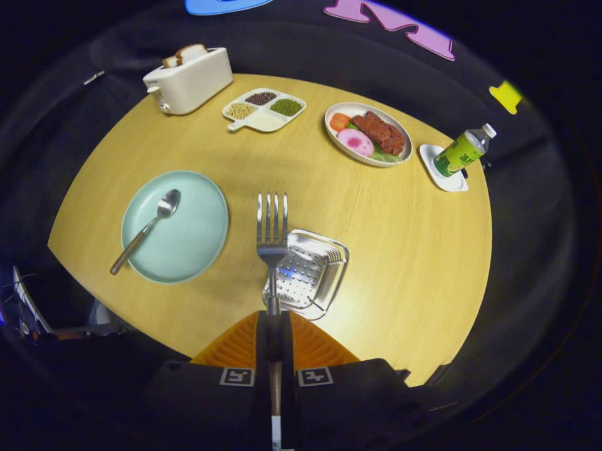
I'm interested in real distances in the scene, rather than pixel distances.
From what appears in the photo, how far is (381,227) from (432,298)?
18.7 cm

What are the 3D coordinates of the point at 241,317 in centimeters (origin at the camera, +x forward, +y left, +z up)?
(27.1, 8.7, -15.9)

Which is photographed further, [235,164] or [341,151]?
[341,151]

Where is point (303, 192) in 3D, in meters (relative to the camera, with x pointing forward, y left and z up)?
(0.347, -0.006, 0.064)

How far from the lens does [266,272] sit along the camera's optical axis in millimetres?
297

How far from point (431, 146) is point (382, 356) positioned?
1.769 feet

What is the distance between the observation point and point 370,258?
31.8 cm

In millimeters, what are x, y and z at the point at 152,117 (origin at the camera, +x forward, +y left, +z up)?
(381, 399, 359)

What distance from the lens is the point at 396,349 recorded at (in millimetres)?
269

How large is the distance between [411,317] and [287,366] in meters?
0.319

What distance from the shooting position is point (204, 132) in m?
0.373

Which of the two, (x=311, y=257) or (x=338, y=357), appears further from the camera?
(x=311, y=257)

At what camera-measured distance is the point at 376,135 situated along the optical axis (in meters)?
0.370

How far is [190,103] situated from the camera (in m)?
0.357

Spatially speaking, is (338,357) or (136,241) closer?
(338,357)

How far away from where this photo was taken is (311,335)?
0.102m

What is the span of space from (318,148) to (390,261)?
0.902 feet

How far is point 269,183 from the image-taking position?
0.347 meters

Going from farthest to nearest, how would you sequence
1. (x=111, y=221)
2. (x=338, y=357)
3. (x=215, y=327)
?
1. (x=111, y=221)
2. (x=215, y=327)
3. (x=338, y=357)

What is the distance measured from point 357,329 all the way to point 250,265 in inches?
8.17

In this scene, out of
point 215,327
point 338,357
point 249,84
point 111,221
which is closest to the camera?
point 338,357

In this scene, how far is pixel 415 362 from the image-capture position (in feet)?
0.856

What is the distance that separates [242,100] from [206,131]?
0.436ft
